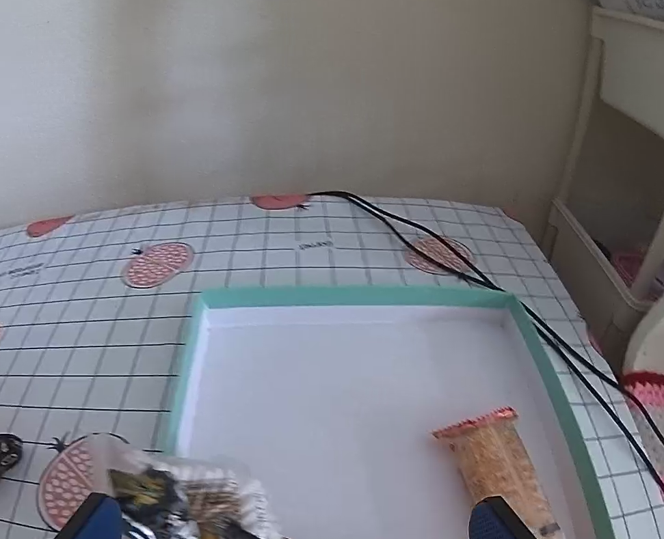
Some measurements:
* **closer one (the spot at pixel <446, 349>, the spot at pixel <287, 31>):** The spot at pixel <446, 349>.
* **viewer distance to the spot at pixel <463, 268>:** 365mm.
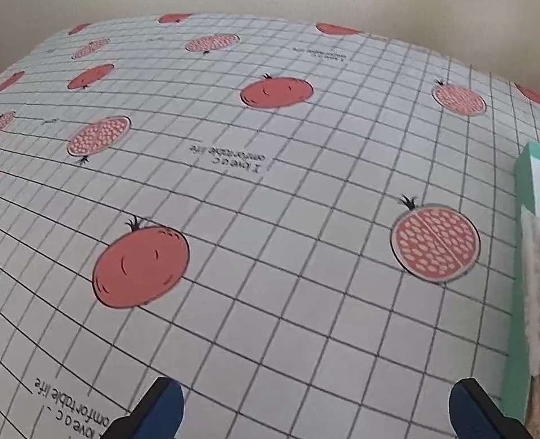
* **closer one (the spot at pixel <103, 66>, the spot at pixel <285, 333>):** The spot at pixel <285, 333>.
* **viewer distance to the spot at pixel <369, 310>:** 189mm.
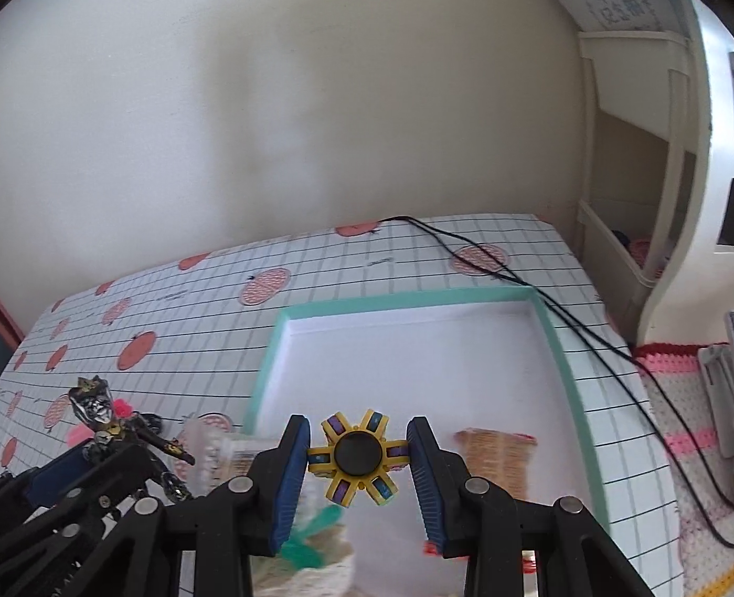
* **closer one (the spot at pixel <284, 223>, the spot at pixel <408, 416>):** The spot at pixel <408, 416>.
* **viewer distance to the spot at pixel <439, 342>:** 265mm.
